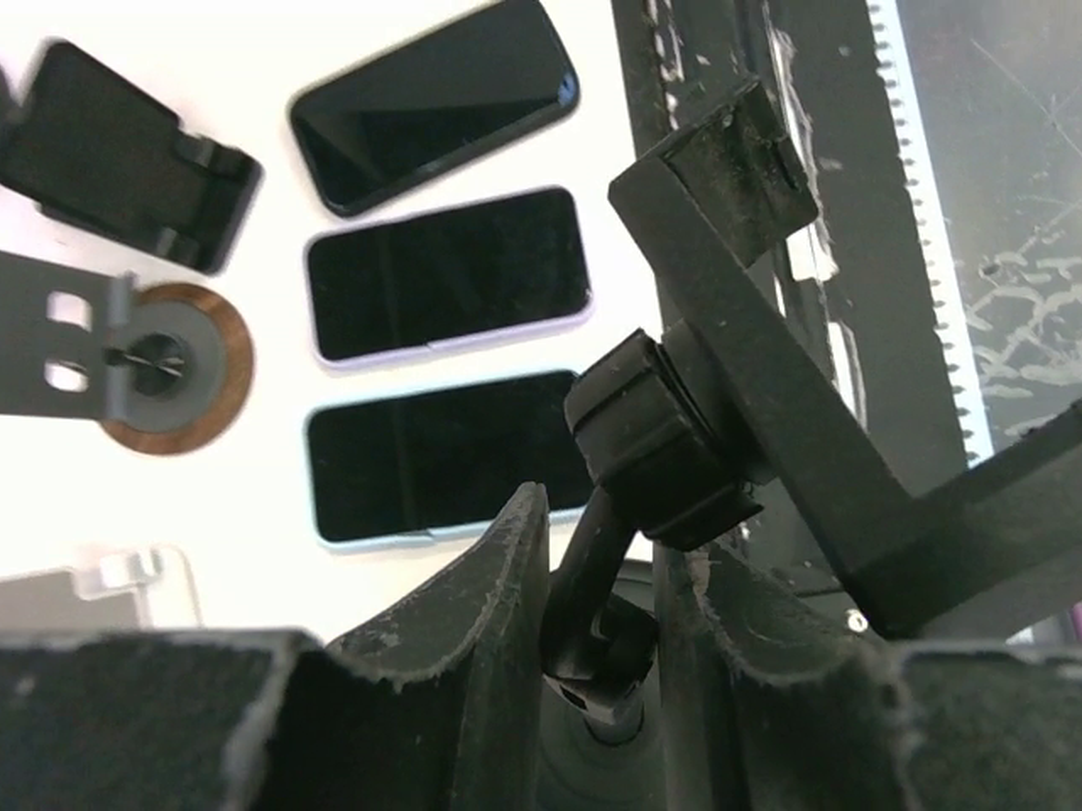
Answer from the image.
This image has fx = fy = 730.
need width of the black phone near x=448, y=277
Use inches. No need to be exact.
3 inches

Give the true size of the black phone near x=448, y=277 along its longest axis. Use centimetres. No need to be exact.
14 centimetres

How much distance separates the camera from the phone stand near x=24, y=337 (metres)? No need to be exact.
0.30 metres

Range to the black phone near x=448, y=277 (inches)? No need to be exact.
15 inches

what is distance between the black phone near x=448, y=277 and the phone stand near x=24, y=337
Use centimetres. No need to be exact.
18 centimetres

